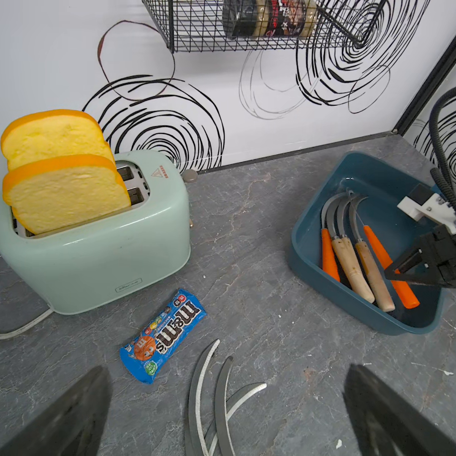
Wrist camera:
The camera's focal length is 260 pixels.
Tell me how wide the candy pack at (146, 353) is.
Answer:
0.054 meters
